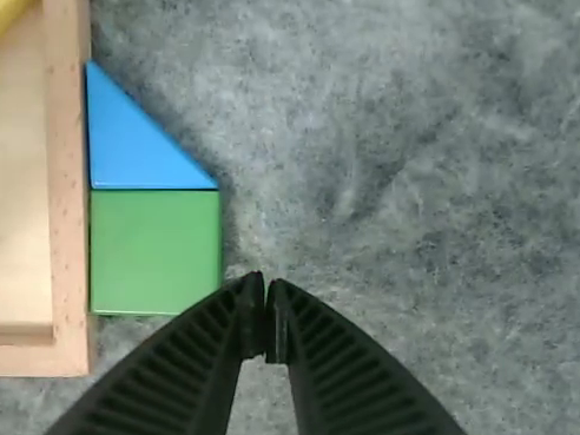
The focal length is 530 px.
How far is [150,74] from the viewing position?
0.15 m

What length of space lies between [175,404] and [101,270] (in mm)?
73

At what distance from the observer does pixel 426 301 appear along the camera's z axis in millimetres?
159

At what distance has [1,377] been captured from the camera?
164 mm

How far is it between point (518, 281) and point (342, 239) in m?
0.05

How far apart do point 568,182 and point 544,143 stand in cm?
1.4

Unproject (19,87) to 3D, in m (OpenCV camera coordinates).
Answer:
(-0.076, -0.037, 0.152)

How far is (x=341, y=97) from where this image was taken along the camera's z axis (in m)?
0.15

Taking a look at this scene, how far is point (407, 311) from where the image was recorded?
0.523 ft

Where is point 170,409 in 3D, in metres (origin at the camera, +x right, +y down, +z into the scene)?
(-0.019, 0.031, 0.087)

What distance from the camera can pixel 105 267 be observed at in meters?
0.15

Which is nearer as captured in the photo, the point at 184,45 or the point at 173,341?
the point at 173,341

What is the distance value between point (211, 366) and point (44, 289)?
0.09 meters

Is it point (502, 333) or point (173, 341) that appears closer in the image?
point (173, 341)

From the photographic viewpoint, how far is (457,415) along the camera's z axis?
0.535 feet

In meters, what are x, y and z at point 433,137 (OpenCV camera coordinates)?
(0.042, -0.023, 0.153)

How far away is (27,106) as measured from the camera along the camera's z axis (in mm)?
153

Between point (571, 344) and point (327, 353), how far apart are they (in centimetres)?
9.9

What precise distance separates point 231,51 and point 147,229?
0.184 ft

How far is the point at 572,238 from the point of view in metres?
0.16
